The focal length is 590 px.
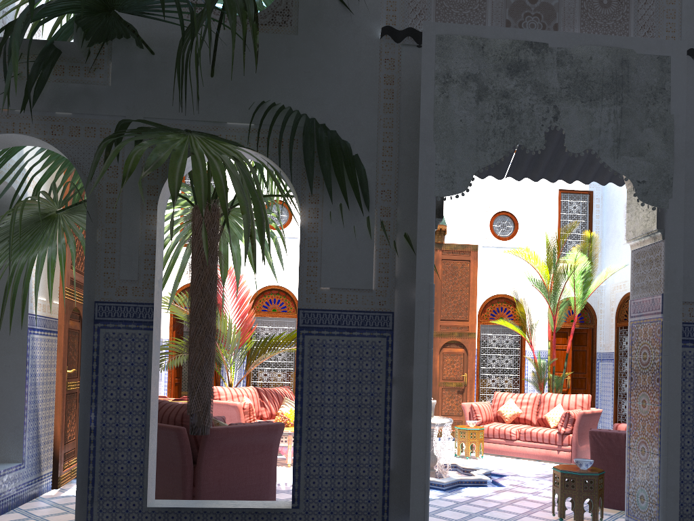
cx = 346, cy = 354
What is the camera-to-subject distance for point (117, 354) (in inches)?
111

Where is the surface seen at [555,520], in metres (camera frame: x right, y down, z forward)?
(1.29, 1.03, 3.68)

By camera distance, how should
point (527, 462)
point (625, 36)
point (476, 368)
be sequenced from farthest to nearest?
point (476, 368), point (527, 462), point (625, 36)

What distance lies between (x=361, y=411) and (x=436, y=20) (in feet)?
6.50

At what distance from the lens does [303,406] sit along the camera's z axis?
2879mm

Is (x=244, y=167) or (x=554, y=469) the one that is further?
(x=554, y=469)

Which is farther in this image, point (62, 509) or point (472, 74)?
point (62, 509)

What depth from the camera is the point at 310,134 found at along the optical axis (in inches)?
111

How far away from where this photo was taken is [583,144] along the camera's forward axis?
8.93ft

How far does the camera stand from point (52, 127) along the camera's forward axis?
2.81m

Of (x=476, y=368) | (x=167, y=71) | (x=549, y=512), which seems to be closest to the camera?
(x=167, y=71)

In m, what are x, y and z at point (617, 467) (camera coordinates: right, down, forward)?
(1.78, 0.75, 3.91)

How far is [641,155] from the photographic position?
9.00ft

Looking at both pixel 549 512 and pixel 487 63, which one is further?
pixel 549 512

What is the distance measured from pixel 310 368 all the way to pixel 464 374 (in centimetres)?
501

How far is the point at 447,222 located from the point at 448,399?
2281 millimetres

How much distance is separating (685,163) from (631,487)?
168cm

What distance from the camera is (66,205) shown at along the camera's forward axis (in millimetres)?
3621

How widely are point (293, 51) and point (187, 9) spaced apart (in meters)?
0.55

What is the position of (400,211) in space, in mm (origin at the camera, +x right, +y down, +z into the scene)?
(268, -707, 2950)

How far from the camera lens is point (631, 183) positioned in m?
2.98

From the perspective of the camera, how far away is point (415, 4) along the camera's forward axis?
296cm

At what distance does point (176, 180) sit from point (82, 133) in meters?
0.87
